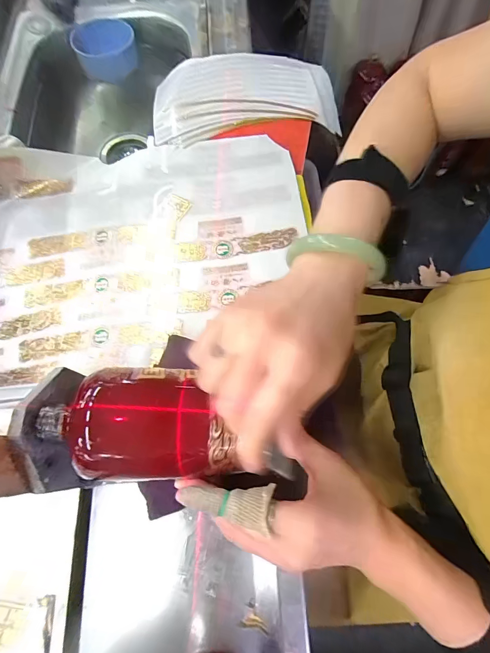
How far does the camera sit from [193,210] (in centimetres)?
43.6

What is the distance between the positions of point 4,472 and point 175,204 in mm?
339

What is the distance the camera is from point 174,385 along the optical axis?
25.1 centimetres

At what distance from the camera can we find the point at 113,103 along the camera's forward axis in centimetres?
65.2

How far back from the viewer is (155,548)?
0.451 m

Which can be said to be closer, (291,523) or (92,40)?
(291,523)

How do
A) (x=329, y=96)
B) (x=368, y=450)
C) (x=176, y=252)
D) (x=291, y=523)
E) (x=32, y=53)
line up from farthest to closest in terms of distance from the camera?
1. (x=32, y=53)
2. (x=329, y=96)
3. (x=176, y=252)
4. (x=368, y=450)
5. (x=291, y=523)

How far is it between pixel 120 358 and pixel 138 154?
0.992 feet

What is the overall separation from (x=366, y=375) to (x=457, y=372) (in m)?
0.215

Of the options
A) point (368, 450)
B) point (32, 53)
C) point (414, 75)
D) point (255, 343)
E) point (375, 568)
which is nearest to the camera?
point (255, 343)

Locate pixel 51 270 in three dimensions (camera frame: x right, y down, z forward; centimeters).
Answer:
(-24.1, -7.0, 42.1)

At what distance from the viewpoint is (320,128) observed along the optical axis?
1.617 feet

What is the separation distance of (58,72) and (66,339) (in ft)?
1.768

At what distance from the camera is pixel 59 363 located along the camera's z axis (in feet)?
1.246

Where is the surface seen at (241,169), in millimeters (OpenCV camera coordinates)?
(-5, -215, 460)

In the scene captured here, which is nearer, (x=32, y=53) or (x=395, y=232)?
(x=32, y=53)

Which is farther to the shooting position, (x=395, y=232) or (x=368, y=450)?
(x=395, y=232)

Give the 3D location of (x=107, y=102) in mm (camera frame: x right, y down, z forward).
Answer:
(-265, -430, 647)

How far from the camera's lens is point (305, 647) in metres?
0.291

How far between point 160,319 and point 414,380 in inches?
11.06

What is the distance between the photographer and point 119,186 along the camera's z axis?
0.460m

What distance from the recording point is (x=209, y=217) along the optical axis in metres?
0.433

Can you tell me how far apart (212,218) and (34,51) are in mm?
488
